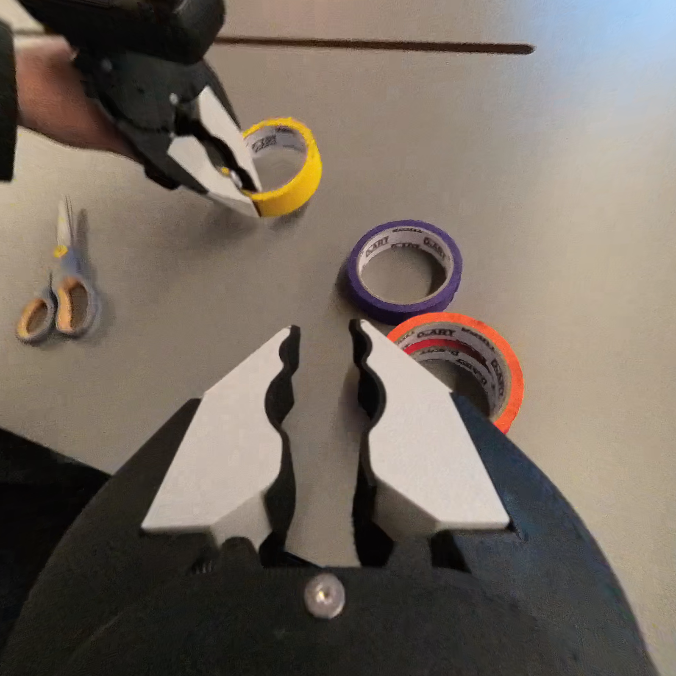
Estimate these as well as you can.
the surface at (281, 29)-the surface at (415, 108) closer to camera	surface at (415, 108)
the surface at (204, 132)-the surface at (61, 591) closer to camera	surface at (61, 591)
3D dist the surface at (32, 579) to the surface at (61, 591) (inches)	12.8
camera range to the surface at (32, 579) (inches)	10.0
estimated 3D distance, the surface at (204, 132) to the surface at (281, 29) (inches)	14.8
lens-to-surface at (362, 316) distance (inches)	12.3
